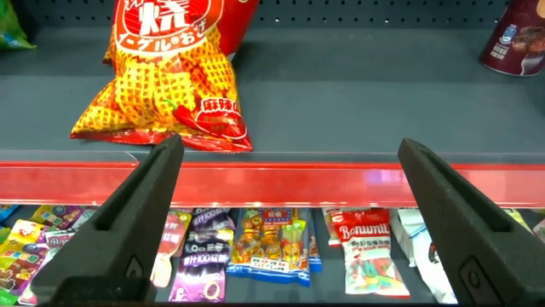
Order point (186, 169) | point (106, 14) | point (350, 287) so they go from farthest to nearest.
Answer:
point (350, 287), point (106, 14), point (186, 169)

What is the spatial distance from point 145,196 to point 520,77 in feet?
1.456

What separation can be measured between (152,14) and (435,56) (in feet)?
1.169

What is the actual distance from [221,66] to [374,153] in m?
0.151

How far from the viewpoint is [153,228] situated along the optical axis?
0.309ft

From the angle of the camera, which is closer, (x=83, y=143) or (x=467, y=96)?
(x=83, y=143)

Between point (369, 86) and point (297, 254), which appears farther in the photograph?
point (297, 254)

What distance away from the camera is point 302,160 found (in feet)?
0.791

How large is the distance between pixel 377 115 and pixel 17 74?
1.501 ft

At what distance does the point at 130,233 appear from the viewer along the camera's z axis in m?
0.077

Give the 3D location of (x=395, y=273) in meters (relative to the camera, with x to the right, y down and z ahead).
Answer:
(0.243, 0.226, 0.539)

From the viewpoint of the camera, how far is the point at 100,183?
0.252 metres

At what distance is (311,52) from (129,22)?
0.236 metres

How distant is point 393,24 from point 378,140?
288mm

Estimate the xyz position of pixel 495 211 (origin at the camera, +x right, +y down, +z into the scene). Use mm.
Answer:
(67, 16, 82)

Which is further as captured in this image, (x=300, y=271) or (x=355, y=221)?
(x=355, y=221)

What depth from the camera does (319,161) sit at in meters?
0.239

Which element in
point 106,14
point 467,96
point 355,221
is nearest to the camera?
point 467,96

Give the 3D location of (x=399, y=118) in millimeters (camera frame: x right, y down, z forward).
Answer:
(129, -39, 279)

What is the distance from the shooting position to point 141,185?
0.094m

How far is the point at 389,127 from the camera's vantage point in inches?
10.57

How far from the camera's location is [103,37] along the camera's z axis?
0.442m

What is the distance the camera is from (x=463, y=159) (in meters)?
0.241
